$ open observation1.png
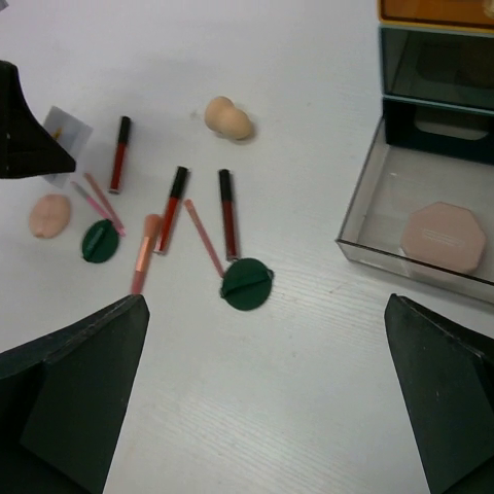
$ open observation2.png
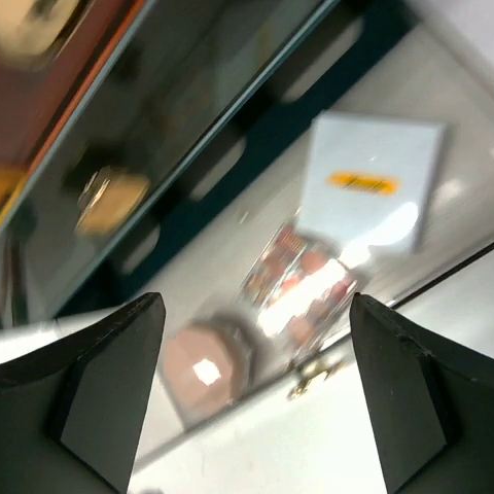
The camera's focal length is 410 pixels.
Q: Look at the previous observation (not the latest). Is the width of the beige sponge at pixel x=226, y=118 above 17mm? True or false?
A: true
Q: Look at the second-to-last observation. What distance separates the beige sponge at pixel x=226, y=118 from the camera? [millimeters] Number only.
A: 438
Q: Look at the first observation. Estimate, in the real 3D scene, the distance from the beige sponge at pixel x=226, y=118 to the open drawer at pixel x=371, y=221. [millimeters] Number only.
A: 189
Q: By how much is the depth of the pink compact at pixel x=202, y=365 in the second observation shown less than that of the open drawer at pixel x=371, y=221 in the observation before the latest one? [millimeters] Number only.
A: 100
